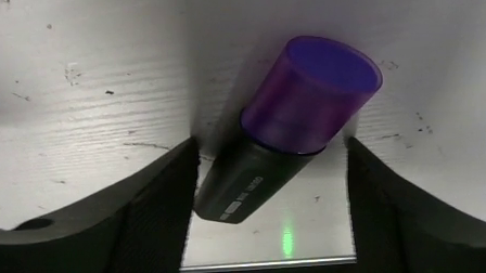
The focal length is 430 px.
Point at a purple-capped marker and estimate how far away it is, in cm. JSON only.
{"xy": [319, 81], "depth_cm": 9.9}
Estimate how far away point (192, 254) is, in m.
0.25
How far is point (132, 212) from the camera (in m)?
0.09
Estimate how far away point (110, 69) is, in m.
0.12
